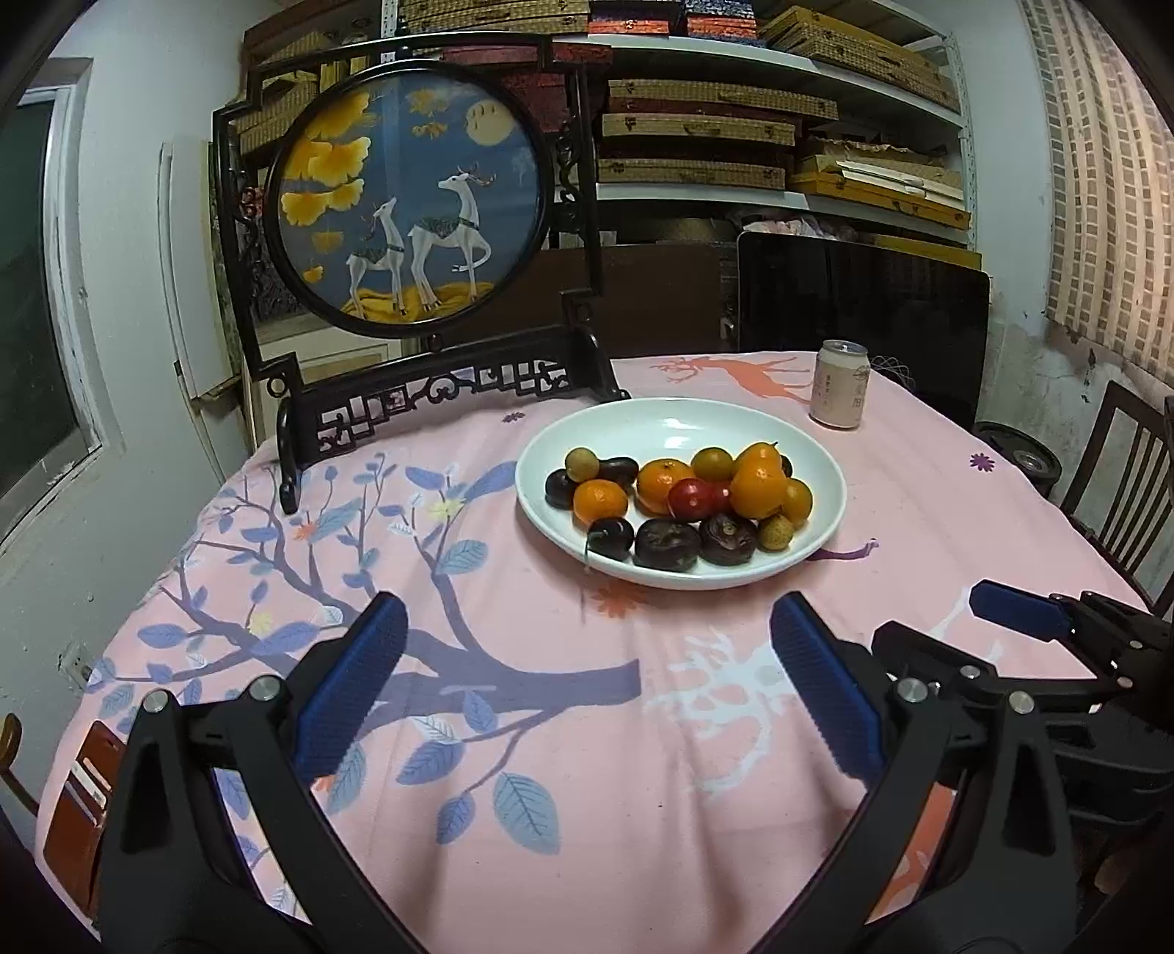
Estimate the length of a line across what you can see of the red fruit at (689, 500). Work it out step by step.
True size ≈ 3.0 cm
Endpoints: (666, 500), (712, 500)
Size in the image = 712 - 666 = 46 px
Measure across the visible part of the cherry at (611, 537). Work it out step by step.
True size ≈ 2.8 cm
Endpoints: (588, 530), (631, 543)
Size in the image = sqrt((631 - 588)^2 + (543 - 530)^2) = 45 px
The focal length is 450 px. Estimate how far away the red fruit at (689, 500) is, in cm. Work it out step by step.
Depth = focal length * true size / size in the image = 450 * 3.0 / 46 = 29.3 cm
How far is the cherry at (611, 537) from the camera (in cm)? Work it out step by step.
Depth = focal length * true size / size in the image = 450 * 2.8 / 45 = 28.0 cm
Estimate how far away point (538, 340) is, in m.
0.502
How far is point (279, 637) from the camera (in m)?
0.237
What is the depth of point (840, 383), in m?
0.426
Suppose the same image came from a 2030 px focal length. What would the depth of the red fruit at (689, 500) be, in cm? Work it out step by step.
Depth = focal length * true size / size in the image = 2030 * 3.0 / 46 = 132.4 cm
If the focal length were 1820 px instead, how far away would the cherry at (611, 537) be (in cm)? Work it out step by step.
Depth = focal length * true size / size in the image = 1820 * 2.8 / 45 = 113.2 cm
